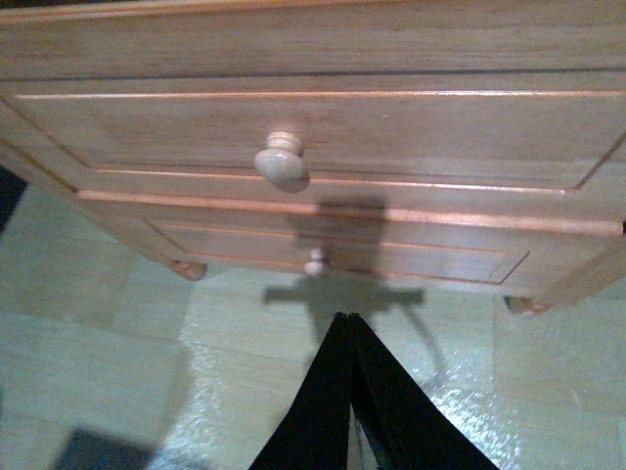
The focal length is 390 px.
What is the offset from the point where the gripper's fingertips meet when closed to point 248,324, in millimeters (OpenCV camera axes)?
(-96, 94, 435)

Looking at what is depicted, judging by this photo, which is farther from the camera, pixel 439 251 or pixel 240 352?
pixel 240 352

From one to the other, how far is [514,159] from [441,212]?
59 mm

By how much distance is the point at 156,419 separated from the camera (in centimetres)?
51.1

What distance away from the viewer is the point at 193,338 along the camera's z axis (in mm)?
547

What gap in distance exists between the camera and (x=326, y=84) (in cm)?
14.6

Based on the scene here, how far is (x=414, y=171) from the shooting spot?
185 mm

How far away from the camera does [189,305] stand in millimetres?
569

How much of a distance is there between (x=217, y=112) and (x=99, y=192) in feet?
0.53

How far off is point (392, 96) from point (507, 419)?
0.43 m

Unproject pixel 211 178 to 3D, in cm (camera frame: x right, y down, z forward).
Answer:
(-5.9, -3.6, 22.7)

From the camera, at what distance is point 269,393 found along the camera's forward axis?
494 millimetres

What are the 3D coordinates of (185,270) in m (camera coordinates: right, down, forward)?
(-0.176, 0.043, 0.535)

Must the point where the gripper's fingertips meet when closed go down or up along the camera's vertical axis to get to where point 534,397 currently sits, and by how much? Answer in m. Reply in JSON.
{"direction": "down", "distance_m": 0.158}

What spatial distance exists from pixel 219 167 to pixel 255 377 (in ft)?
1.20

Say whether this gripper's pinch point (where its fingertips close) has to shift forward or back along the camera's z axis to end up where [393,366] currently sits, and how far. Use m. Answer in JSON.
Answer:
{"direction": "back", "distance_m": 0.023}

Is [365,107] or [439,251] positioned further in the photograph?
[439,251]

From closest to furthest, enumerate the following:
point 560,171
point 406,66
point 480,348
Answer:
1. point 406,66
2. point 560,171
3. point 480,348

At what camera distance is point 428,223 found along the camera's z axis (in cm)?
22.6

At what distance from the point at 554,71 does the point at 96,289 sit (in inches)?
26.11

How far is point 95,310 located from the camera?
0.60 meters

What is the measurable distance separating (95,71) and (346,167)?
0.12 meters

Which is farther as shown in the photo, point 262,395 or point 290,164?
point 262,395

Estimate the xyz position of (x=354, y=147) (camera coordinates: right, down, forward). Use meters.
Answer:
(0.019, -0.042, 0.175)

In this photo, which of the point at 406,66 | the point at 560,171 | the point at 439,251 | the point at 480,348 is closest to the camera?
the point at 406,66

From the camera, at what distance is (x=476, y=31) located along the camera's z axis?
11.7cm

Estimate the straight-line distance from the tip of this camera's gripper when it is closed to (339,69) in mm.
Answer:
91
